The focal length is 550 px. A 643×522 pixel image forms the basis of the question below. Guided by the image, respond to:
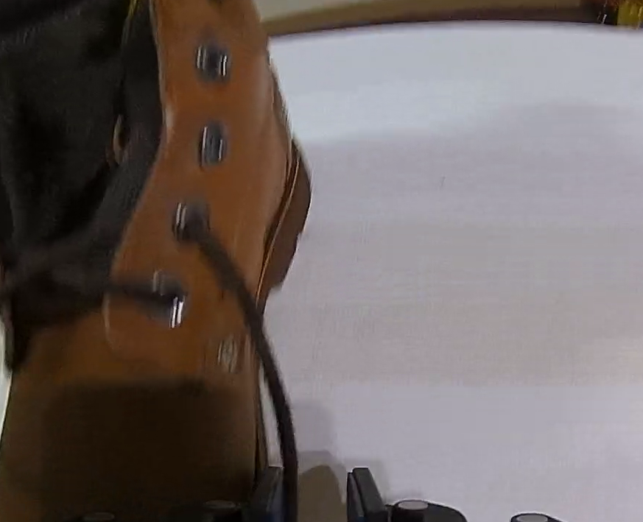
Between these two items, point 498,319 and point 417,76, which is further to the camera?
point 417,76

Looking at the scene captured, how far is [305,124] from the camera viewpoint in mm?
346

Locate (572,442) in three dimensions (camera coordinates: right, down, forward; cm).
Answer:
(10.1, 6.9, 19.4)

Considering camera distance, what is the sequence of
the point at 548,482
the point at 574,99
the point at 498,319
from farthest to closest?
the point at 574,99 > the point at 498,319 > the point at 548,482

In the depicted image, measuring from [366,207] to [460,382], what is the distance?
0.111 meters

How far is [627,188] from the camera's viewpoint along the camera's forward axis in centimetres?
26.8

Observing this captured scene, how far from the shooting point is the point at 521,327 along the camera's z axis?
0.759ft

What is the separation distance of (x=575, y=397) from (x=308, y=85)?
0.269m

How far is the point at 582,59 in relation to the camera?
1.138ft

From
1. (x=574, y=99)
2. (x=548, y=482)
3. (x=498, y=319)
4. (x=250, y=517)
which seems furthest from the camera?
(x=574, y=99)

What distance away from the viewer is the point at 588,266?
243 millimetres

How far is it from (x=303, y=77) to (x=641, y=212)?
24.1 cm

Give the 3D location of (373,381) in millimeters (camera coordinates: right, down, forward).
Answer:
(22, 51, 231)

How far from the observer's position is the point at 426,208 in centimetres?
28.4

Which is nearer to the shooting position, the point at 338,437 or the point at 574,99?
the point at 338,437

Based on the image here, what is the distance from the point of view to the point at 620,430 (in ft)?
0.632

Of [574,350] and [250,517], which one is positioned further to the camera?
[574,350]

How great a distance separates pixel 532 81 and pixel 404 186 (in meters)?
0.133

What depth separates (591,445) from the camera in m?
0.192

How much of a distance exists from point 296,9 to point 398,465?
175.1cm

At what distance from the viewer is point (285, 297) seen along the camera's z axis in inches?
10.52

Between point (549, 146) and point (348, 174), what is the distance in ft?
0.390

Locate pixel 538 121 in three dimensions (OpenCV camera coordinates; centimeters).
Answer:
(13.1, -8.9, 31.1)
